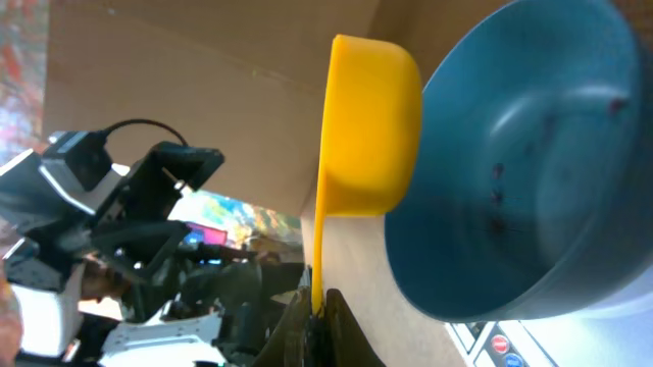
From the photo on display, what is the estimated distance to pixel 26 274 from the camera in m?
0.37

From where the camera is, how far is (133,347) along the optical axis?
51.3cm

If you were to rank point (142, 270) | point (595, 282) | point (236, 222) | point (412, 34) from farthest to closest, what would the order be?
point (236, 222)
point (412, 34)
point (142, 270)
point (595, 282)

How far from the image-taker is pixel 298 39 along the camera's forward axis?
0.90 m

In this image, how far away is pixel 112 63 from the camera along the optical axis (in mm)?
885

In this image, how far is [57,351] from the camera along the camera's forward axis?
470 millimetres

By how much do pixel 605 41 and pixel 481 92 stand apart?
0.276ft

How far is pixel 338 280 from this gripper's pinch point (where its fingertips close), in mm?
515

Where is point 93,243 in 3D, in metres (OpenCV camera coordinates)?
(-0.194, 0.051, 0.277)

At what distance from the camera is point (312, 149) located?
3.377 ft

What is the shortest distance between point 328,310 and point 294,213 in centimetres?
105.0

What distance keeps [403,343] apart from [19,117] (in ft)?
8.78

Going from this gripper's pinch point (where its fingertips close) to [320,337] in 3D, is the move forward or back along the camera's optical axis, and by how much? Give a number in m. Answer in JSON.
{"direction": "back", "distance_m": 0.022}

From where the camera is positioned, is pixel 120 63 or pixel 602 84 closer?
pixel 602 84

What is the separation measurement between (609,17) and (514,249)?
138 mm

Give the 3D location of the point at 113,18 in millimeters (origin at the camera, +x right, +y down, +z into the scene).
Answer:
(-541, -423, 844)

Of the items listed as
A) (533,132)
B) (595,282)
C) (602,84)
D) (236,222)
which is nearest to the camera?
(595,282)

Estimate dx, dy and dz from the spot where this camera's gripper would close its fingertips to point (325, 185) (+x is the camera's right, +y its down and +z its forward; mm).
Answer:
(1, -34, 3)

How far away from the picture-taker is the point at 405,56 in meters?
0.11

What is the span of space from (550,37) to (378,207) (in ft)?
0.48

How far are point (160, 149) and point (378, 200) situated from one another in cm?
33.0

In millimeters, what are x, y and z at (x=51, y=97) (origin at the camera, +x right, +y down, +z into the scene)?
(-754, -237, 909)

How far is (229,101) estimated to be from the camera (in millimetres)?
948

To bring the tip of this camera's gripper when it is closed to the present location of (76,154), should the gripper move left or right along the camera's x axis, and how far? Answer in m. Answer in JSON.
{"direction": "left", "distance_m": 0.215}

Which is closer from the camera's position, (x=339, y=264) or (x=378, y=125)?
(x=378, y=125)

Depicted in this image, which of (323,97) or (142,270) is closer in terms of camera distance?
(142,270)

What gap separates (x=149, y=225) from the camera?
0.28 metres
